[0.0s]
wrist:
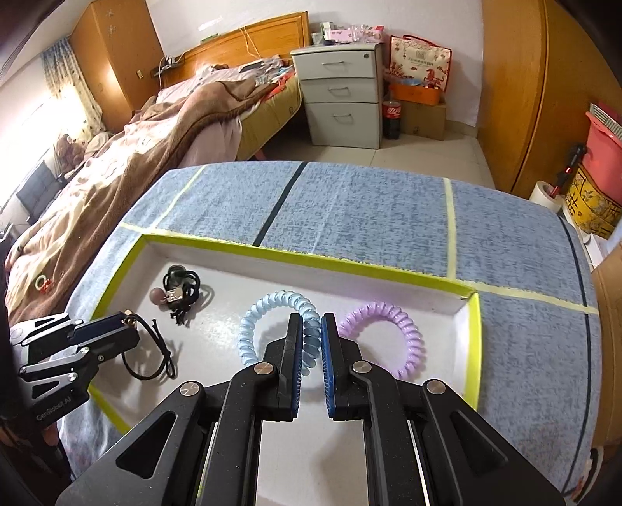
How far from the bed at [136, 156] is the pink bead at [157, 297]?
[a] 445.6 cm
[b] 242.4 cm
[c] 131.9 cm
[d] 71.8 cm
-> [d]
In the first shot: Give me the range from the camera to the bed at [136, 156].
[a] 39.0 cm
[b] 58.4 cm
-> [b]
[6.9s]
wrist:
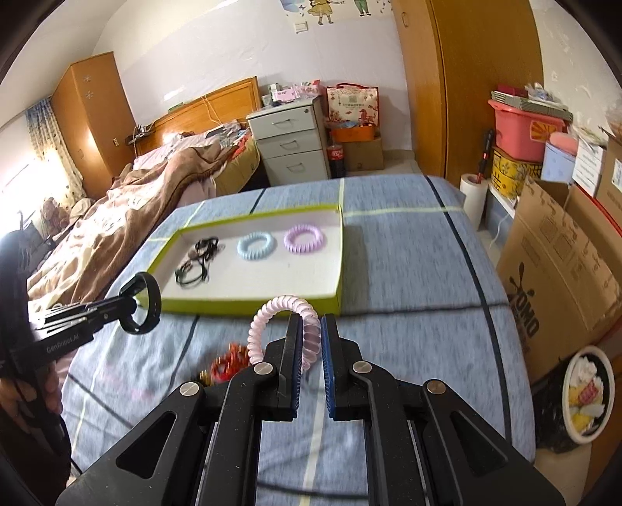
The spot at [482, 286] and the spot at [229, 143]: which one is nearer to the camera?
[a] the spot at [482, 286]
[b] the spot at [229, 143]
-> [a]
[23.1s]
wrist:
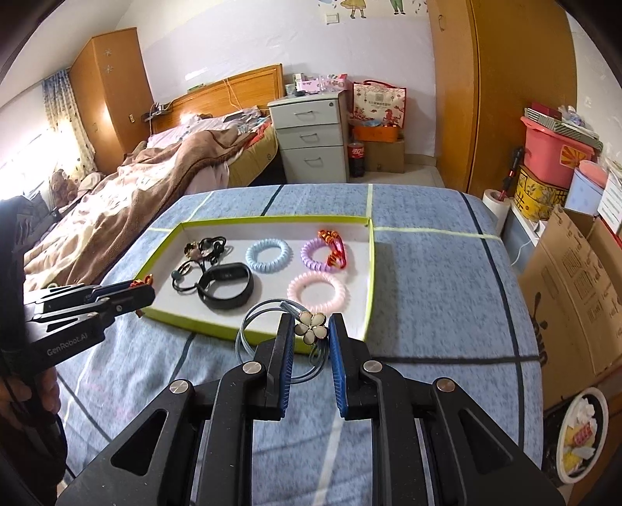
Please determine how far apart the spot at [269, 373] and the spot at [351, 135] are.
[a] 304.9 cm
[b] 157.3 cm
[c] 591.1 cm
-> [b]
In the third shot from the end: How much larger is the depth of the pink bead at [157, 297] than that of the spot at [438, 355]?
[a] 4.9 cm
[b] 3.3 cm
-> [a]
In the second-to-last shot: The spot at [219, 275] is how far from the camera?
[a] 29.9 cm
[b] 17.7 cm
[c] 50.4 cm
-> [a]
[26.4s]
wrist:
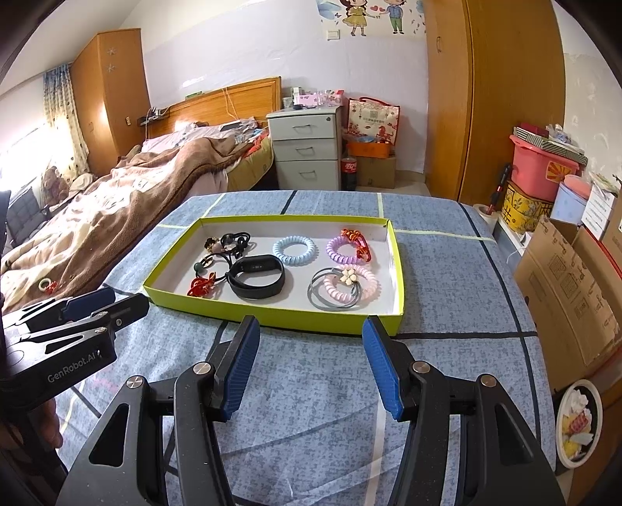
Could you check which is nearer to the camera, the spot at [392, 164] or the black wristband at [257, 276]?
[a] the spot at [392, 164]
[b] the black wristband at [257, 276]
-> [b]
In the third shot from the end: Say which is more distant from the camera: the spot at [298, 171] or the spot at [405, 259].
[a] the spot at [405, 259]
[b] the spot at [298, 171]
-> [b]
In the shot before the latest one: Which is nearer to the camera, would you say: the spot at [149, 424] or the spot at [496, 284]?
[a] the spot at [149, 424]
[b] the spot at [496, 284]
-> [a]
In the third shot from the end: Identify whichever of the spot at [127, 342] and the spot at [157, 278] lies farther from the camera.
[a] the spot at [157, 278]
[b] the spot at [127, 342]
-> [a]
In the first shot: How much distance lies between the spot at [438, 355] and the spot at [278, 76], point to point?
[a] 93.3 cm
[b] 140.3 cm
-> [b]
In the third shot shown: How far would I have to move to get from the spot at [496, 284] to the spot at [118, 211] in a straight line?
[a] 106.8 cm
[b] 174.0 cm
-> [a]
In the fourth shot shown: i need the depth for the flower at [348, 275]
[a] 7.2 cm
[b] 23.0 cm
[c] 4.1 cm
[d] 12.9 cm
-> [b]
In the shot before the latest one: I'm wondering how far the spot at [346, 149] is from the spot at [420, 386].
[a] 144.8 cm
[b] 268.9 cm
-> [a]
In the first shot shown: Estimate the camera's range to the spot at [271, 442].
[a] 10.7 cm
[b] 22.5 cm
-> [a]
